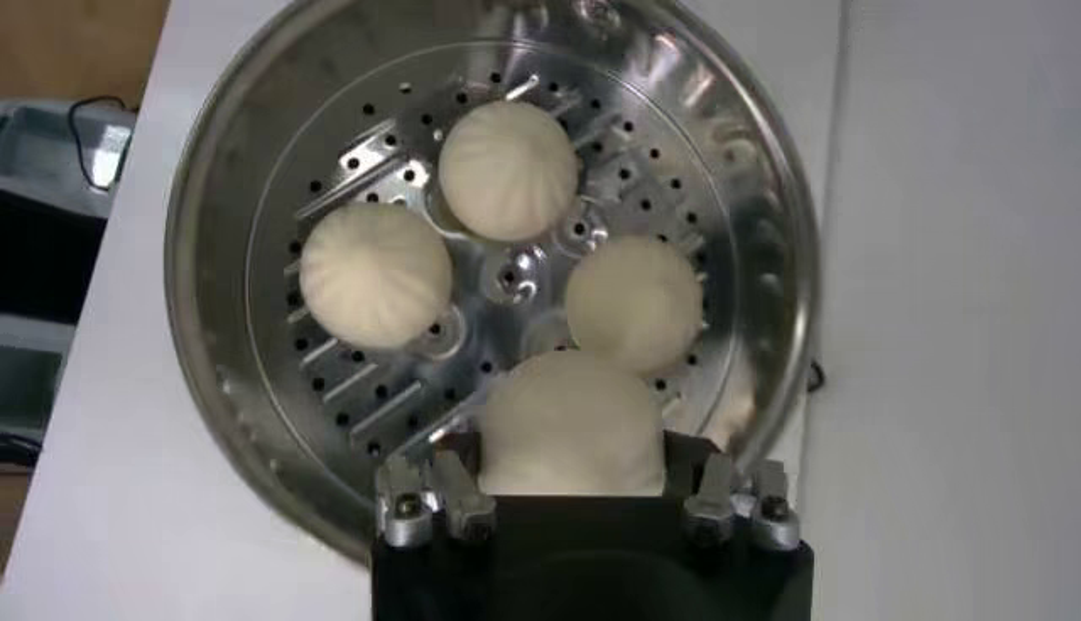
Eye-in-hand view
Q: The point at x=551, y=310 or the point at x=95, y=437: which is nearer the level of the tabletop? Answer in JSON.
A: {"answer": "point at x=95, y=437"}
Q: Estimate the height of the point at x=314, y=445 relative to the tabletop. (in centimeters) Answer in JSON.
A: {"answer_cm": 15.4}
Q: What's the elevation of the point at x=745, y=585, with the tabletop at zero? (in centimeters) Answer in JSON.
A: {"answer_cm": 35.5}
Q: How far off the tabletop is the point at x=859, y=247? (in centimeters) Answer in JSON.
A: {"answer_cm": 0.0}
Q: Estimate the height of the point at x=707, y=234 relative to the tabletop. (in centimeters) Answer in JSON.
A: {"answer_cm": 15.9}
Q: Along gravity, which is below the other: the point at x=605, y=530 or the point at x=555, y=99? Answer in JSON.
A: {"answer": "point at x=555, y=99"}
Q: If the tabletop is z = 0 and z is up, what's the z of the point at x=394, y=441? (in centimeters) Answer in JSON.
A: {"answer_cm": 14.8}
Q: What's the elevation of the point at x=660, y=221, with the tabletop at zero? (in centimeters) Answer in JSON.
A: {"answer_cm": 15.3}
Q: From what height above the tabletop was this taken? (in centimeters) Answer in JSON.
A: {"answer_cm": 46.4}
